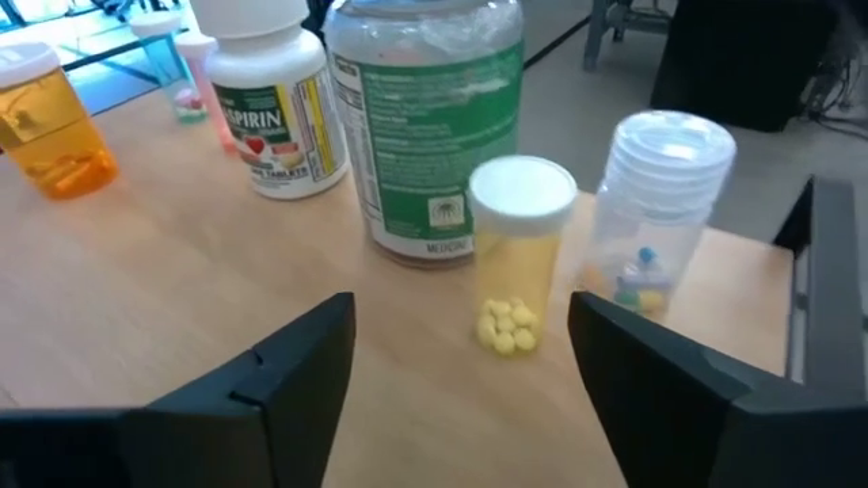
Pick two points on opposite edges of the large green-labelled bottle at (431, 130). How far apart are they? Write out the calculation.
Real size ≈ 5.7 cm
Endpoints: (345, 130), (517, 130)
Size in the image = 517 − 345 = 172 px
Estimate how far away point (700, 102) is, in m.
2.11
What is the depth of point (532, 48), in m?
2.96
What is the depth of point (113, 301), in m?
0.17
